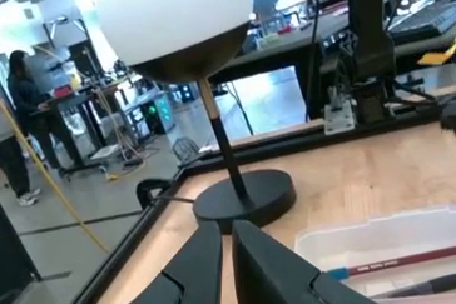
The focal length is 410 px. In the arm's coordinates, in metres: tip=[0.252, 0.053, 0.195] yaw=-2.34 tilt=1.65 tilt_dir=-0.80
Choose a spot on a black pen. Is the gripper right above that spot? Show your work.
Black pen: at (447, 283)
Going straight down, the gripper lands: below the image
Gap right in the image ≈ 0.149 m
Gap up in the image ≈ 0.194 m
Image right, in the arm's axes = (cos(yaw), sin(yaw)) = (cos(-2.34), sin(-2.34)) = (-0.696, -0.718)
Image up, in the arm's axes = (-sin(yaw), cos(yaw)) = (0.718, -0.696)
Move = gap right · image right + gap up · image up = 0.149 · (-0.696, -0.718) + 0.194 · (0.718, -0.696) = (0.036, -0.242) m
Target = tip + move = (0.252, 0.053) + (0.036, -0.242) = (0.288, -0.189) m
Distance to move = √(0.036² + (-0.242)²) = 0.245 m
Lined up (within 0.02 m)? 0.245 ≥ 0.02, so no
